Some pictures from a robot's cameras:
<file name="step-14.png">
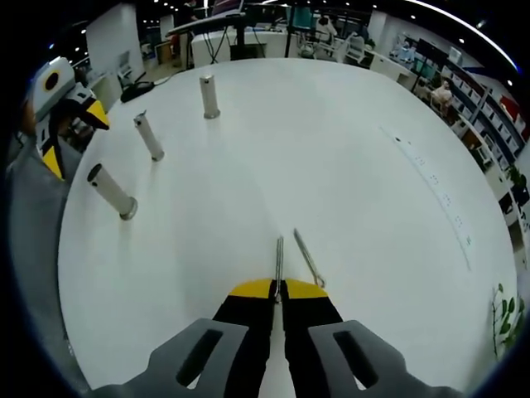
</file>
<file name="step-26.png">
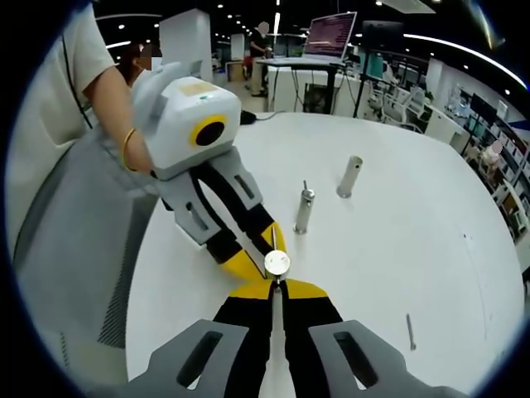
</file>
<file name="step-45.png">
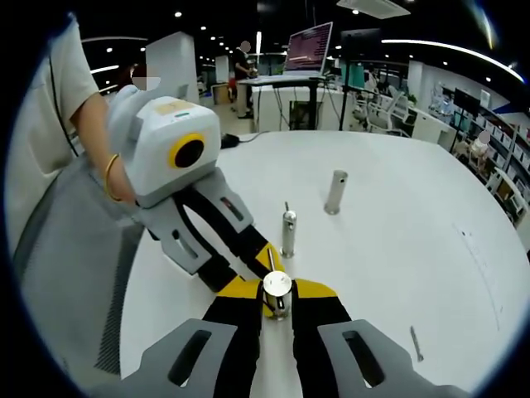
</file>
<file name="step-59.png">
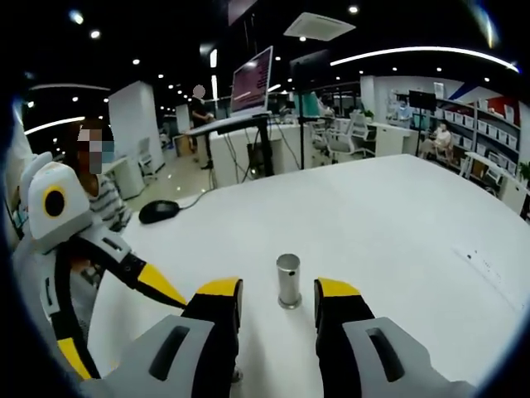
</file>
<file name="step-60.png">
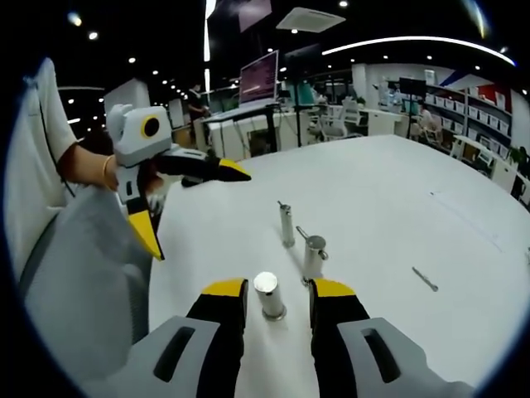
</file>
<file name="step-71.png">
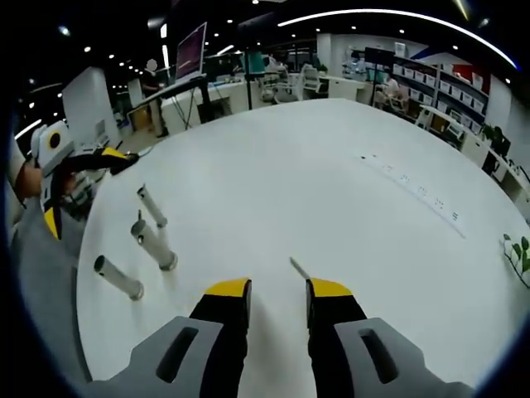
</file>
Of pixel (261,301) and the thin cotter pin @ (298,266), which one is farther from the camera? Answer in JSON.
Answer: {"answer": "thin cotter pin @ (298,266)"}
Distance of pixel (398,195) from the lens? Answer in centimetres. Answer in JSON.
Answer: {"answer_cm": 22.8}
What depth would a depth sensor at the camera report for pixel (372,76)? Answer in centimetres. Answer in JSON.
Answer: {"answer_cm": 252.8}
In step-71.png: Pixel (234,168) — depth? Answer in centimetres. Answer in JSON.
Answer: {"answer_cm": 29.8}
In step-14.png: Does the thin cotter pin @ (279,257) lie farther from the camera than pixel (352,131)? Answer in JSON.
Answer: {"answer": false}
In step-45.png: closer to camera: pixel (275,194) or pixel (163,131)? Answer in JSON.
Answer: {"answer": "pixel (163,131)"}
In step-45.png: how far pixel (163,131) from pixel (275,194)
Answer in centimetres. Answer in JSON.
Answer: {"answer_cm": 22.1}
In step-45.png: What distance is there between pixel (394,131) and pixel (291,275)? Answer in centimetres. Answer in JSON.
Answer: {"answer_cm": 396.8}
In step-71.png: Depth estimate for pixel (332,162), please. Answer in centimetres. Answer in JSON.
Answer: {"answer_cm": 29.9}
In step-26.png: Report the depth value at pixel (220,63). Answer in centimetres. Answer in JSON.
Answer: {"answer_cm": 402.1}
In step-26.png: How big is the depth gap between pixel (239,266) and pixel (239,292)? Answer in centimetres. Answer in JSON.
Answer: {"answer_cm": 4.3}
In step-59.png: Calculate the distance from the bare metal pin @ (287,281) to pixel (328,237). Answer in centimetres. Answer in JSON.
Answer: {"answer_cm": 13.6}
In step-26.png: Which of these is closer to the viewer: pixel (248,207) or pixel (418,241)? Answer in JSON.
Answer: {"answer": "pixel (248,207)"}
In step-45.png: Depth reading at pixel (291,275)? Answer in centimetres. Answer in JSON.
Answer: {"answer_cm": 18.1}
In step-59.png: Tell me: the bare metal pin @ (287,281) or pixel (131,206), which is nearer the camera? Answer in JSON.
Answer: {"answer": "bare metal pin @ (287,281)"}
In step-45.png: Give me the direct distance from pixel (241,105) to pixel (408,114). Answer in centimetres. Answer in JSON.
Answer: {"answer_cm": 346.1}
